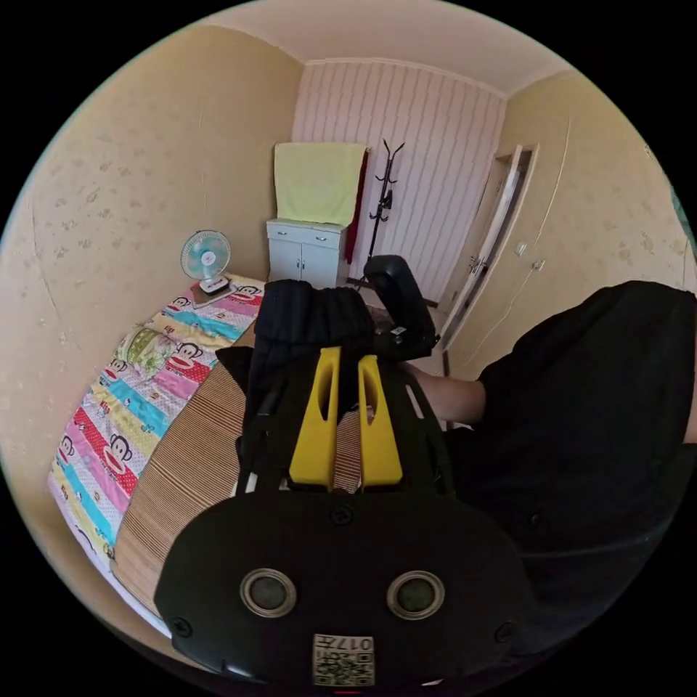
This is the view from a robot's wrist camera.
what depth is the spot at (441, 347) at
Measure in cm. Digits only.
264
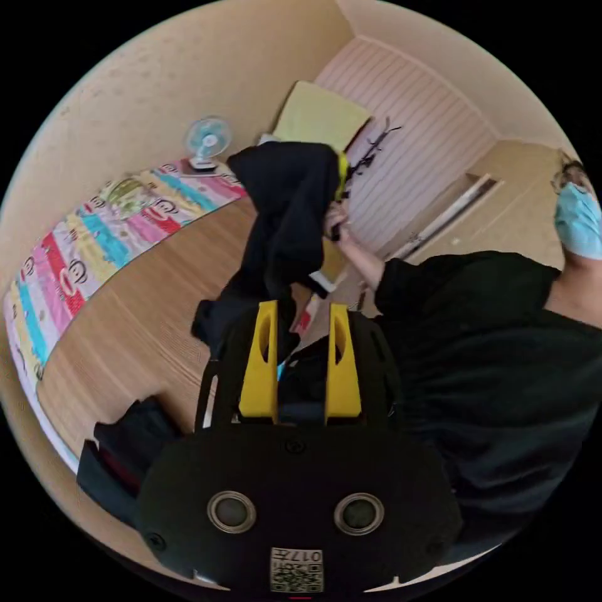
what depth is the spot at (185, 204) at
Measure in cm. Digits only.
97
